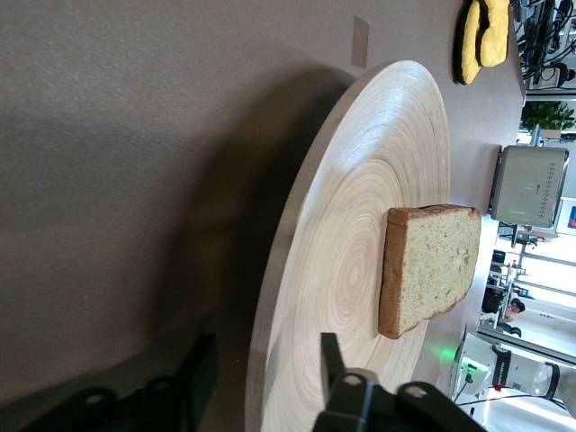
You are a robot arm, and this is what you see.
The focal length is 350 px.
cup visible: No
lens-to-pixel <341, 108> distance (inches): 6.2
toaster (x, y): <531, 184>
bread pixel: <432, 265>
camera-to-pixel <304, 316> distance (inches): 7.7
